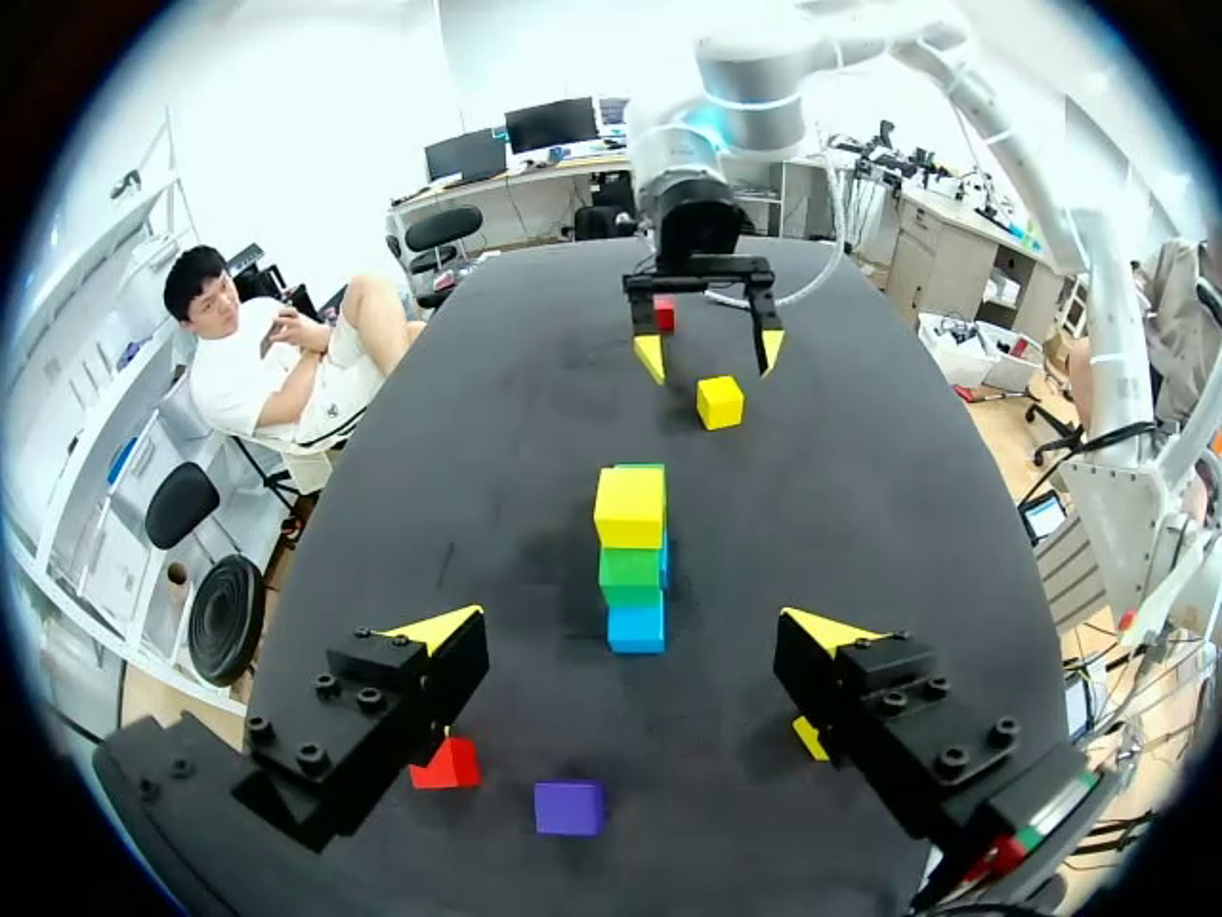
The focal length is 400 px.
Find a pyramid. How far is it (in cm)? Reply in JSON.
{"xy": [634, 564], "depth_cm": 19.9}
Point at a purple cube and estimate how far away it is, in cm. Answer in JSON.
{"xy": [568, 809], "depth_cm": 14.4}
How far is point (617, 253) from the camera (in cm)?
60.5
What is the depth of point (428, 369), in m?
0.440
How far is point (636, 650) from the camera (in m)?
0.217
